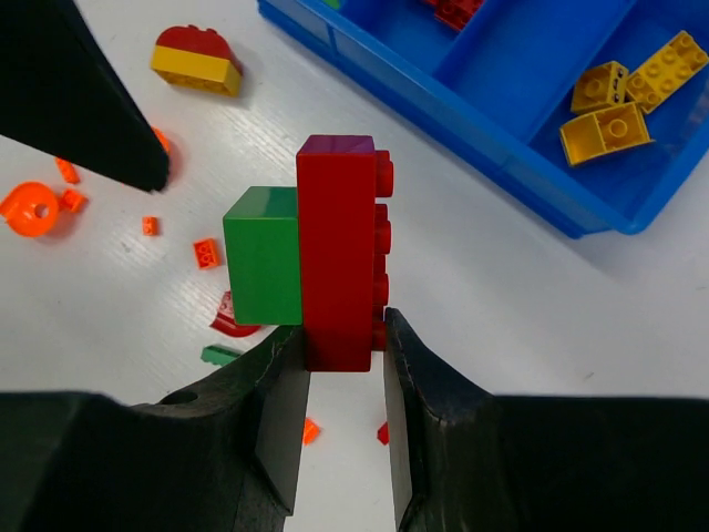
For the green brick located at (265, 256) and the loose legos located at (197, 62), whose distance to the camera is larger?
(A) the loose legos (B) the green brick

(A)

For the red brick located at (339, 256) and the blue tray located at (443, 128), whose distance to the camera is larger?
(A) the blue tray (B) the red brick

(A)

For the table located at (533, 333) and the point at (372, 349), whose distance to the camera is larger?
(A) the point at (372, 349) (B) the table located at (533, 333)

(B)

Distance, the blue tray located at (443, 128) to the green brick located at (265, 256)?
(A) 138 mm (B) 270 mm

(B)

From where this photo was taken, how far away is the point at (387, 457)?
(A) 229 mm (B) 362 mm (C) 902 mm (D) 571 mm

(B)

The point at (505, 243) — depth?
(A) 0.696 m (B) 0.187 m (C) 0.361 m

(C)

